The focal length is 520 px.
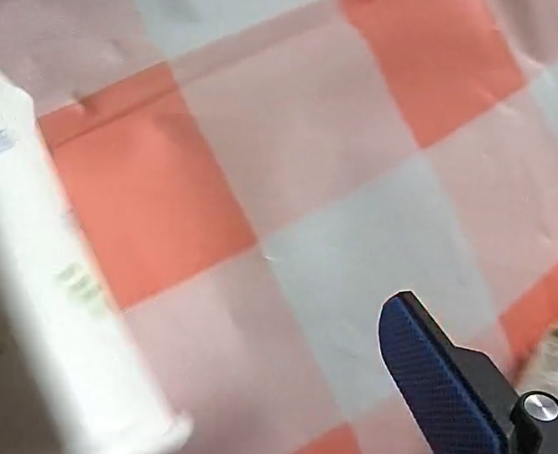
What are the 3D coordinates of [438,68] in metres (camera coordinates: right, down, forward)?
(0.052, -0.048, 0.155)

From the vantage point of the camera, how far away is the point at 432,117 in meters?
0.153

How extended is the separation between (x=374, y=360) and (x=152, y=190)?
77 mm

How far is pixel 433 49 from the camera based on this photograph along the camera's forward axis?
0.508 feet

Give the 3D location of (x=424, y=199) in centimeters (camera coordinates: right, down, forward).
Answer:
(4.3, -0.7, 14.9)

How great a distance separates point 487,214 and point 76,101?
0.127 meters

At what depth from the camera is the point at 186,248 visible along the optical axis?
0.133 metres

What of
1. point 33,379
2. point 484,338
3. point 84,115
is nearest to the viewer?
point 33,379

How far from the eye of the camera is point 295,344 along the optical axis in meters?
0.137

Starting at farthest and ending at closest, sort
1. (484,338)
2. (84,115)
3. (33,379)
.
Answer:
1. (484,338)
2. (84,115)
3. (33,379)

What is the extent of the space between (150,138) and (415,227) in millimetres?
79

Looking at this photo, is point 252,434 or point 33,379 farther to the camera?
point 252,434

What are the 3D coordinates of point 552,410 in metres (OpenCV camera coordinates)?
(0.048, 0.032, 0.076)

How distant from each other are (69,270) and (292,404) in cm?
7.3

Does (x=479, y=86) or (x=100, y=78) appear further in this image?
(x=479, y=86)

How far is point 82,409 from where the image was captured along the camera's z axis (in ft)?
0.277

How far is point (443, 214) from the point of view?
0.494ft

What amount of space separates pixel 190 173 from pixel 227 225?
0.017m

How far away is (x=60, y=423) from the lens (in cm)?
8.2

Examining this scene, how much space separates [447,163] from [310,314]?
0.062 meters

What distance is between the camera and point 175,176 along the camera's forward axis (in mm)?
134

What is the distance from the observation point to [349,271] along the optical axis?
0.142m
